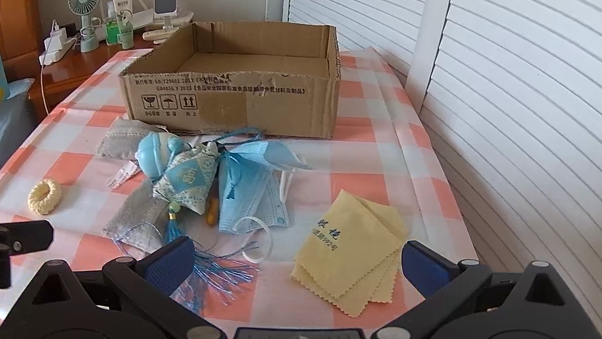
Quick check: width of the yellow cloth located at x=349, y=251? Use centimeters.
around 7.6 centimetres
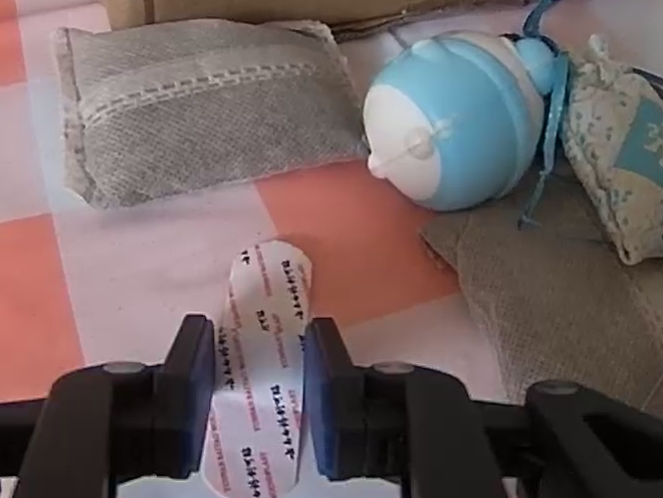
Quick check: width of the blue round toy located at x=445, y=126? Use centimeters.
around 4.7 centimetres
